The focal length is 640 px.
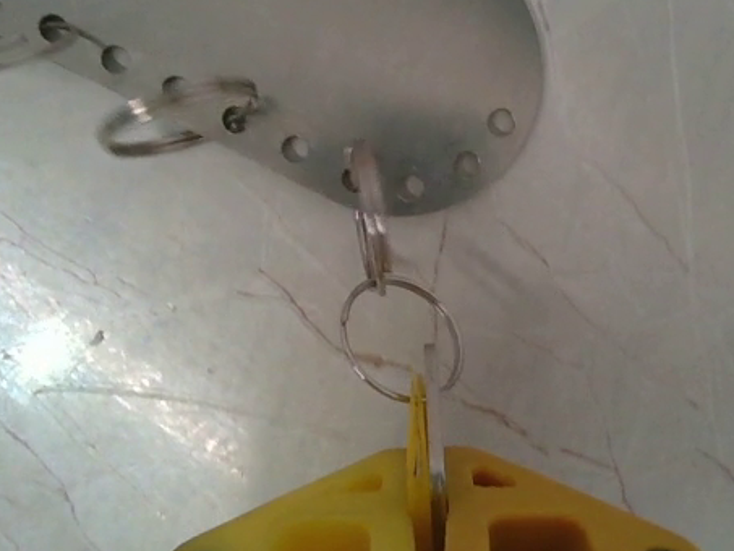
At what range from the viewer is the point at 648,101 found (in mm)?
97

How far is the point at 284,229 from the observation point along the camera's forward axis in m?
0.103

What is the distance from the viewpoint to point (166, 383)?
0.356ft

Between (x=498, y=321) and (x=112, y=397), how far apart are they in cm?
6.5

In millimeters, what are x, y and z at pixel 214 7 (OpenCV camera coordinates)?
(-23, -41, 98)

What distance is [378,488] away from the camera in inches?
3.24

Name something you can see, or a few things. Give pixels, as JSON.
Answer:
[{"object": "key", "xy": [423, 415]}, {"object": "small split ring", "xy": [401, 339]}, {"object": "keyring", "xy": [375, 232]}]

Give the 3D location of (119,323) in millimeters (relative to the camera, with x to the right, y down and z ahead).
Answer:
(-40, 8, 107)

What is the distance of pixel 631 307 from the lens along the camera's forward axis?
0.103 meters

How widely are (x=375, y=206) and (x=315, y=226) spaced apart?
0.010 metres

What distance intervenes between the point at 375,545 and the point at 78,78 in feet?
0.266

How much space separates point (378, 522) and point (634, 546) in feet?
0.088

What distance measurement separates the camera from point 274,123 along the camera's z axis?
100mm

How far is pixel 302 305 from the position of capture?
0.344 ft

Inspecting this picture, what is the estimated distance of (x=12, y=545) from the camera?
114 millimetres
